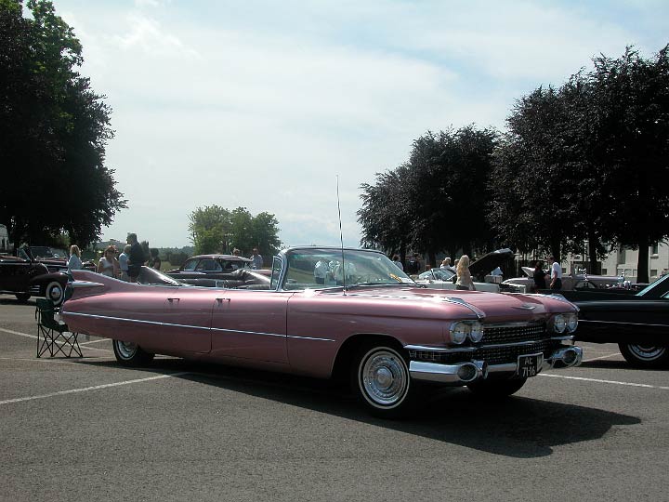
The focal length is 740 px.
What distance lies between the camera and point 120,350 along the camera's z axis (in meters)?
8.98

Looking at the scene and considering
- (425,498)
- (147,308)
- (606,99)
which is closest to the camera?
(425,498)

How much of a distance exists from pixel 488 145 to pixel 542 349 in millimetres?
47614

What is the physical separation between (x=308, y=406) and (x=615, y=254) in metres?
56.8

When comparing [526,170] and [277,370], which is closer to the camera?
[277,370]

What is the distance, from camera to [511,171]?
40.8 meters

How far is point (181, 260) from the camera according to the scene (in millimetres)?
21797

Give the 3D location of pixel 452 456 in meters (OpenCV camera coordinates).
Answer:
(0.82, 1.42, 5.07)

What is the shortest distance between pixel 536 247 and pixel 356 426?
35.6 m

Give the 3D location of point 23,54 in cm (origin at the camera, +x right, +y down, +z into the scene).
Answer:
(-1365, -863, 3234)

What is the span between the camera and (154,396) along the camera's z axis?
6.98 meters

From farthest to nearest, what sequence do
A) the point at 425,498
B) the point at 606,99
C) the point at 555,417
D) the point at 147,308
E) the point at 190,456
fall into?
the point at 606,99, the point at 147,308, the point at 555,417, the point at 190,456, the point at 425,498

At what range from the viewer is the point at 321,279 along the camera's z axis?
723 centimetres

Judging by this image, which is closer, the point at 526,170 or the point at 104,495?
the point at 104,495

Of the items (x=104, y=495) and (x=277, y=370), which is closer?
(x=104, y=495)

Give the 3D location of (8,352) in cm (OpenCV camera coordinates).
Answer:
(-452, 141, 1021)

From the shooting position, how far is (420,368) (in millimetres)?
5629

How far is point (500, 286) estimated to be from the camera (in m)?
24.8

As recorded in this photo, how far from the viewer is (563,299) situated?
7023mm

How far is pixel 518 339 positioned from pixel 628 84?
97.1ft

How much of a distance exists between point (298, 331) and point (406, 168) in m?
51.6

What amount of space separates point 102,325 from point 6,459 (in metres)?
3.93

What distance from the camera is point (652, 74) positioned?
32.3 metres
